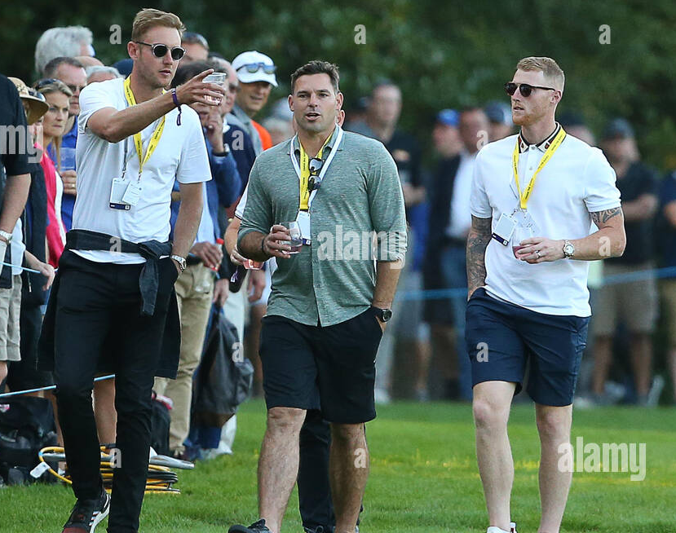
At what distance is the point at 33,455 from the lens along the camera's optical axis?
42.1 feet

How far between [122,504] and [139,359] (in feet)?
2.33

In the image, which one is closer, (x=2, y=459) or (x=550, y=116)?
(x=550, y=116)

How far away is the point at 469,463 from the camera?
47.3ft

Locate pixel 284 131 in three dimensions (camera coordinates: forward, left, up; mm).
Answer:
(18583, 499, 1271)

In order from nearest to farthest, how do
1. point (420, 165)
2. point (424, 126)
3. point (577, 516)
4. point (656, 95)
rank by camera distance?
1. point (577, 516)
2. point (420, 165)
3. point (424, 126)
4. point (656, 95)

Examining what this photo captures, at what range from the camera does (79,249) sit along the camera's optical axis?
952 cm

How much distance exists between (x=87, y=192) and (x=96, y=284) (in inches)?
17.9

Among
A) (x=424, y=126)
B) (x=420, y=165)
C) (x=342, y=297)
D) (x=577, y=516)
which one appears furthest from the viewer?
(x=424, y=126)

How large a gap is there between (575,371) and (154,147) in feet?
7.84

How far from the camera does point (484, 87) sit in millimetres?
31473

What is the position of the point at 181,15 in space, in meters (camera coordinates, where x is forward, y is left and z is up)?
(26.97, 2.14, 3.42)

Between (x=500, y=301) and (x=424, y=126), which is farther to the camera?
(x=424, y=126)

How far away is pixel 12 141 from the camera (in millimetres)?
12181

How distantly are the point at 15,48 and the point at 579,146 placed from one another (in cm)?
1820

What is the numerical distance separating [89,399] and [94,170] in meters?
1.12

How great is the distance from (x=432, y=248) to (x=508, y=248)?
10.4m

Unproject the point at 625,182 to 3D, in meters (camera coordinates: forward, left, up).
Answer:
(20.37, -2.97, 0.87)

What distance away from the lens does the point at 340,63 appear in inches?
1112

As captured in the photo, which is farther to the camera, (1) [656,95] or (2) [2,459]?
(1) [656,95]

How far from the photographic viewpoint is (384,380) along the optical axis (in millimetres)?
20189

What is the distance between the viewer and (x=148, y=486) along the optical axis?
39.8ft

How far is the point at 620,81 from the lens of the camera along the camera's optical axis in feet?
119
